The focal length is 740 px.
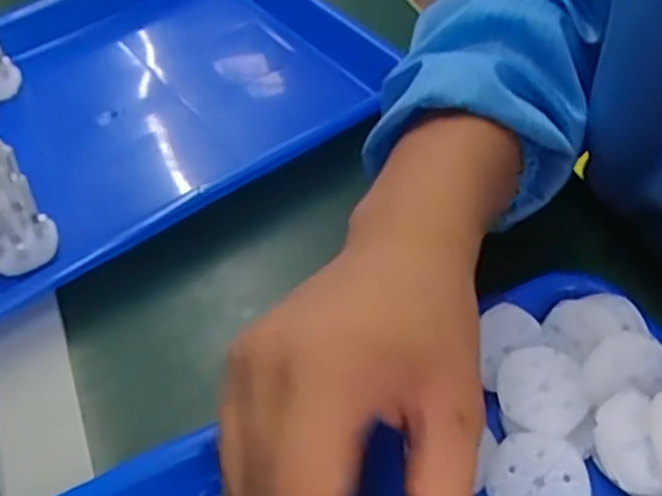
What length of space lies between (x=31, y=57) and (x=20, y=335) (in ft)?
0.764

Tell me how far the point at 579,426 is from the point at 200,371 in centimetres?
17.0

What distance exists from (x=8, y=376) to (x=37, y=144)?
166mm

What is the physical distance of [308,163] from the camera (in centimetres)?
43.5

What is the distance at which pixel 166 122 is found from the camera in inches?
18.05

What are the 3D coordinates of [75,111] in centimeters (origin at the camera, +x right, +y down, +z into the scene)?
(-17.3, -9.2, 48.7)

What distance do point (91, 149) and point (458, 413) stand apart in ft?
1.023

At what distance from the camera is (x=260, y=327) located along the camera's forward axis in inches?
10.11

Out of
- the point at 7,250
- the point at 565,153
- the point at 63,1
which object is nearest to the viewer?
the point at 565,153

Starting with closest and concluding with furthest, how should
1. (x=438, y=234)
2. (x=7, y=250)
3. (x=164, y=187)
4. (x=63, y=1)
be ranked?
(x=438, y=234) < (x=7, y=250) < (x=164, y=187) < (x=63, y=1)

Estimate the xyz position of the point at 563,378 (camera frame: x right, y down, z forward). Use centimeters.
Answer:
(9.9, 5.6, 32.3)

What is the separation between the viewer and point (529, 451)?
308 mm

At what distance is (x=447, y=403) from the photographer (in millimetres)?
250

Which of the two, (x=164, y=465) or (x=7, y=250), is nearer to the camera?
(x=164, y=465)

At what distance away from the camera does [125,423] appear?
1.102 ft

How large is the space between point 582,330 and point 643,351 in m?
0.027

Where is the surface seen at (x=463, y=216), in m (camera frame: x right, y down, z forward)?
(0.053, -0.013, 0.296)

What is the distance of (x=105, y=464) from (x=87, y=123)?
239 millimetres

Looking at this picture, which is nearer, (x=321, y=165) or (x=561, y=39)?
(x=561, y=39)

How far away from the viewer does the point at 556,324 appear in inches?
13.37

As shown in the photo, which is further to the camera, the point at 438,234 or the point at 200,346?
the point at 200,346

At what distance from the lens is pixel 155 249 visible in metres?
0.406

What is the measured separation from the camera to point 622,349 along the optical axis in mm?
317
